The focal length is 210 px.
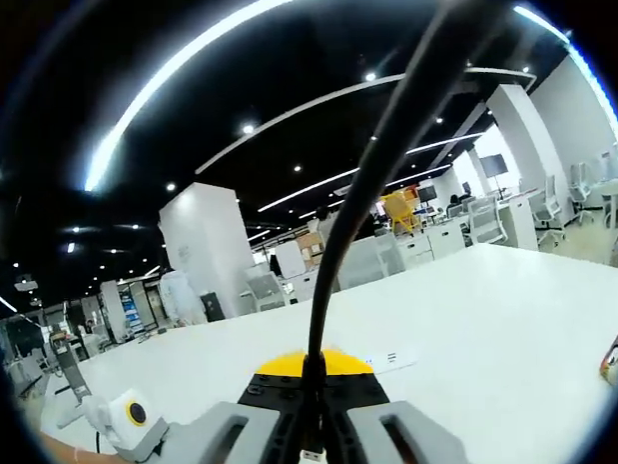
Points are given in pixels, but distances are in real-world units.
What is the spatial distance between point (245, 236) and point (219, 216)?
2.109 feet

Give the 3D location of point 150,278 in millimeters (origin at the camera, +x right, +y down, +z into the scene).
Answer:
(-4630, 1235, 4741)

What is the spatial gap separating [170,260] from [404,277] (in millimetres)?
3433

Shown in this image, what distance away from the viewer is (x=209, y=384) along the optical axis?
13.39 inches

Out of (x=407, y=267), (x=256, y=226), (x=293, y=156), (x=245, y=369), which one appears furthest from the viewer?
(x=256, y=226)

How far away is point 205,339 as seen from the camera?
75.0 centimetres

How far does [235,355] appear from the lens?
49.6 centimetres

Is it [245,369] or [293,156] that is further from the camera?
[293,156]

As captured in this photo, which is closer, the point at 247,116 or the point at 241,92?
the point at 241,92

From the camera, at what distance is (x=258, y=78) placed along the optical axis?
1.91m

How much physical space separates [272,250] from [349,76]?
4.18 m

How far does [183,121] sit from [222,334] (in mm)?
2572

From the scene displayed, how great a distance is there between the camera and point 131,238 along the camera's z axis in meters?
3.66

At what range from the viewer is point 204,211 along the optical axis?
280.3cm

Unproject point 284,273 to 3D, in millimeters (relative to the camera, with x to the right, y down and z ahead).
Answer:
(-291, 480, 2404)

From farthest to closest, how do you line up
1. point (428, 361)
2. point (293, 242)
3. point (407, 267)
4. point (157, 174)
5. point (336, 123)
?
1. point (336, 123)
2. point (157, 174)
3. point (293, 242)
4. point (407, 267)
5. point (428, 361)

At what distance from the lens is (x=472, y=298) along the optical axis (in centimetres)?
33.0

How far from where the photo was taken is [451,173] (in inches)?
193.97

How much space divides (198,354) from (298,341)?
0.39 metres

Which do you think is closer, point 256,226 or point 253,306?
point 253,306

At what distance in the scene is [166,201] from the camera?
352.3 centimetres

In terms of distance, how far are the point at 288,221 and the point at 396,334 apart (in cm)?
515.7

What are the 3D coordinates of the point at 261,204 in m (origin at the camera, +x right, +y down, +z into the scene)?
(-1.280, -0.745, 5.524)
